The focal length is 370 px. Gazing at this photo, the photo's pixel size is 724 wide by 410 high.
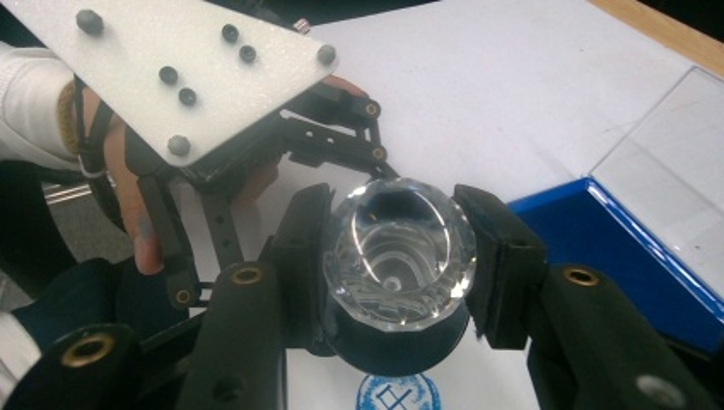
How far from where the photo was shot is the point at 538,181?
0.28 m

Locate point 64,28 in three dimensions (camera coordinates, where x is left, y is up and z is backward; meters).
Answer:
(0.077, 0.046, -0.096)

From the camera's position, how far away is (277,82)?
0.11 metres

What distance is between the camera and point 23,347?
255 mm

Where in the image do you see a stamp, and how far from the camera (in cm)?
(398, 248), 8.5 cm

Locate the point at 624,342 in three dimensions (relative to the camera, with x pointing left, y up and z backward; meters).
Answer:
(-0.039, -0.020, -0.054)

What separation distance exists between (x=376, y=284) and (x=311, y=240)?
0.02 meters

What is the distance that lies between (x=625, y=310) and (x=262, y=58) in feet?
0.36

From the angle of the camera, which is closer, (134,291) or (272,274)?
(272,274)

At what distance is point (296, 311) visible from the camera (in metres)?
0.08

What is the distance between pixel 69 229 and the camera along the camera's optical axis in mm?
1071

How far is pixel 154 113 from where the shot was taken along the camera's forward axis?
102 mm

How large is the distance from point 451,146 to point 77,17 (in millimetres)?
256

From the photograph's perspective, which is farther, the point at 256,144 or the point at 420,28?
the point at 420,28

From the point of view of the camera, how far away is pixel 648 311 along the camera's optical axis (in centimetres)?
19.9

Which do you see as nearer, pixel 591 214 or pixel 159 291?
pixel 591 214

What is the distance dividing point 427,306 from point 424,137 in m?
0.25

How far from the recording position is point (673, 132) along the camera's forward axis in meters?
0.31
